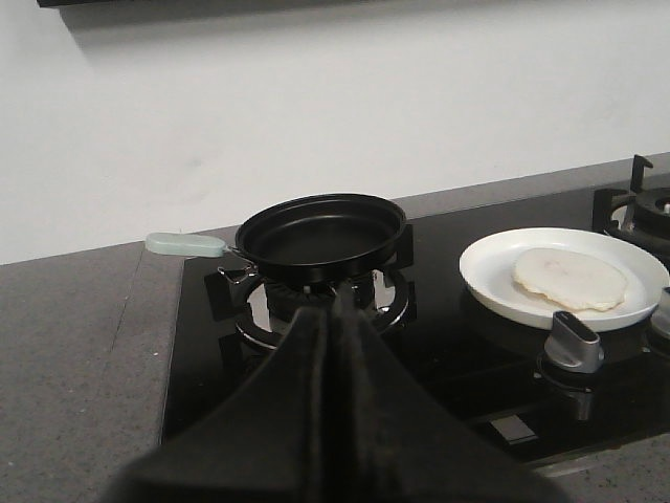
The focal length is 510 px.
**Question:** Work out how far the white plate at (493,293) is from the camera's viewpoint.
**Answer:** 0.506 m.

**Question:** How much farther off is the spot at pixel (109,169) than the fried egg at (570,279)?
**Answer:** 0.209 m.

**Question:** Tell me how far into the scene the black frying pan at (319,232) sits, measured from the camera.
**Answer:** 0.553 m.

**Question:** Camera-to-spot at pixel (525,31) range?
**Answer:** 0.750 m.

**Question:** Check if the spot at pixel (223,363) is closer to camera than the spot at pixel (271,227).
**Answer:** Yes.

